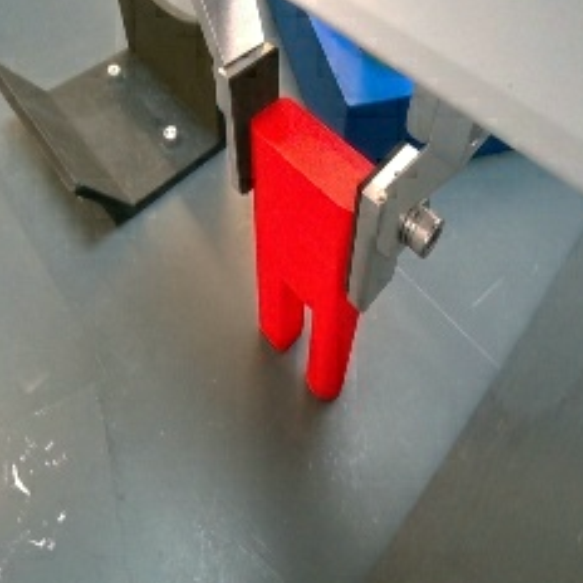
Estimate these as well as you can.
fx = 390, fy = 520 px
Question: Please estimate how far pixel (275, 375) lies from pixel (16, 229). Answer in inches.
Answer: 7.0 in.

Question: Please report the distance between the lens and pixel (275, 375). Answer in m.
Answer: 0.209 m.

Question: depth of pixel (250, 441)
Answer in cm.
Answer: 19.2 cm.

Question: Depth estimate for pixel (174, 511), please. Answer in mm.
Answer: 176 mm.

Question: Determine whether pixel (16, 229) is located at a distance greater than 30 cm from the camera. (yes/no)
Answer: No.

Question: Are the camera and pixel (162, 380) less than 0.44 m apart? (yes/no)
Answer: Yes.

